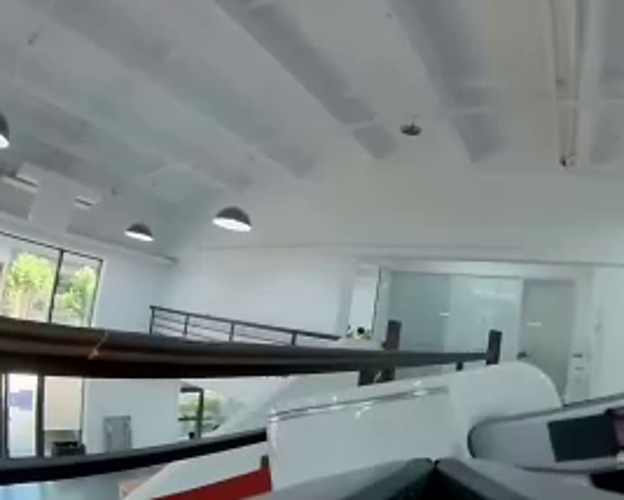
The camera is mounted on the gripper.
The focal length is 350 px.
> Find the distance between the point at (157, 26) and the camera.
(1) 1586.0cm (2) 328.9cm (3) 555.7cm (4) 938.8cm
(2) 328.9cm
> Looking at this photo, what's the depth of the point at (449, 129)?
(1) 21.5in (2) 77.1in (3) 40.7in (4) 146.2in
(4) 146.2in
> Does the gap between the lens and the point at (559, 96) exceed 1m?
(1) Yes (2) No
(1) Yes
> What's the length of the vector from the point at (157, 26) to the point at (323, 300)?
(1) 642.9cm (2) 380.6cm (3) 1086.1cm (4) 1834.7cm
(2) 380.6cm
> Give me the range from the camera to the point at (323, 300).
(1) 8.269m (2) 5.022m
(2) 5.022m
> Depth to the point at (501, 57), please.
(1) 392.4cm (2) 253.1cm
(2) 253.1cm
